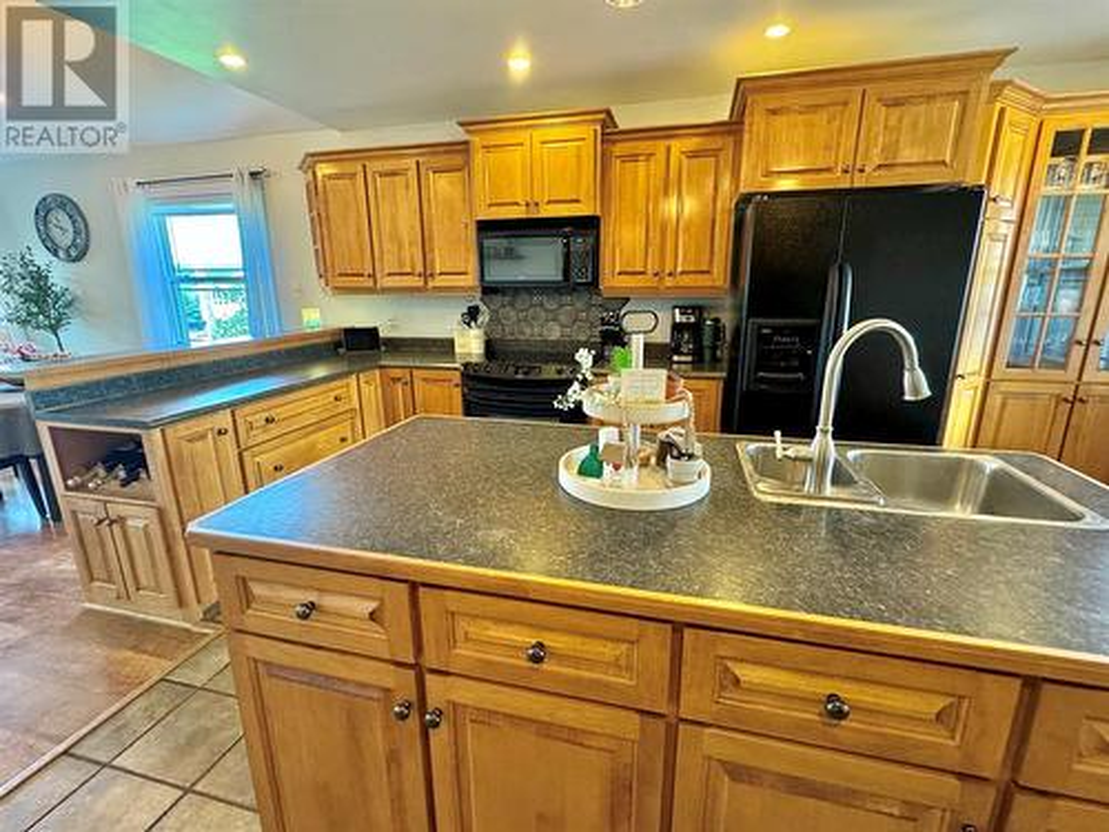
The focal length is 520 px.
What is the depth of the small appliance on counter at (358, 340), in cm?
408.6
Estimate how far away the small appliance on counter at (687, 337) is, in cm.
340.0
